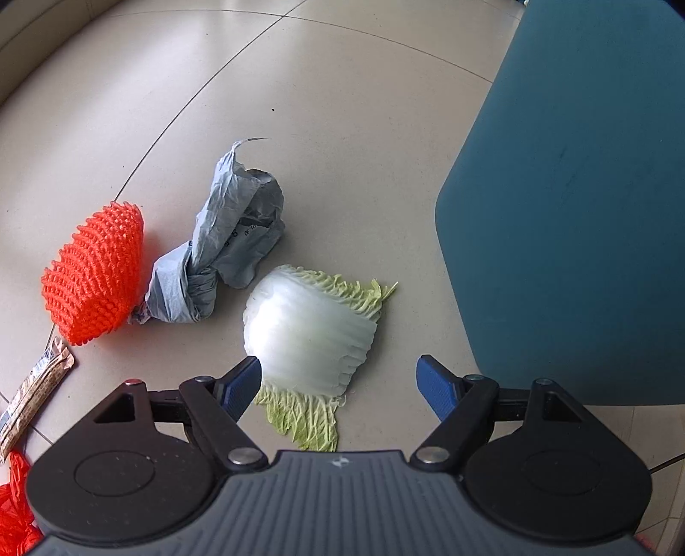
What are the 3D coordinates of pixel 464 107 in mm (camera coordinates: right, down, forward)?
(143, -207, 308)

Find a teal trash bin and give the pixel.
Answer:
[578,214]

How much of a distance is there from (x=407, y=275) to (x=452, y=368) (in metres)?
0.07

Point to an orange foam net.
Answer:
[96,278]

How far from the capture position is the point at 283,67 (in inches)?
11.21

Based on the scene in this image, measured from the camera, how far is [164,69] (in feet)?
0.87

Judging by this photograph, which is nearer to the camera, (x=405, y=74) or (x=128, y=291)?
(x=128, y=291)

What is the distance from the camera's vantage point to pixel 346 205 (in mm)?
242

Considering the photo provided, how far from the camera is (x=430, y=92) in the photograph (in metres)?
0.31

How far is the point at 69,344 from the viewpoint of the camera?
175 mm

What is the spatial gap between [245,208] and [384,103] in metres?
0.20

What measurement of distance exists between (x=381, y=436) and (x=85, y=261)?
217 mm

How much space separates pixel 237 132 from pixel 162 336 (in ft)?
0.59

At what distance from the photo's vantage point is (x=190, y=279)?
0.585ft

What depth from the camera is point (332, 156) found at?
0.835 ft

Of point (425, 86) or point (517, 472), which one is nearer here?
point (517, 472)

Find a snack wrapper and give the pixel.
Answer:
(34, 394)

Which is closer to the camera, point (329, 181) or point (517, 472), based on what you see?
point (517, 472)

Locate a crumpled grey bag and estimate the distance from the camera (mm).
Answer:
(227, 248), 194 mm

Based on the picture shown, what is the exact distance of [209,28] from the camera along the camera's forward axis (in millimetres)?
300

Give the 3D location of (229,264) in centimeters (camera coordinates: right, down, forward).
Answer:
(-7.1, -1.5, 20.0)
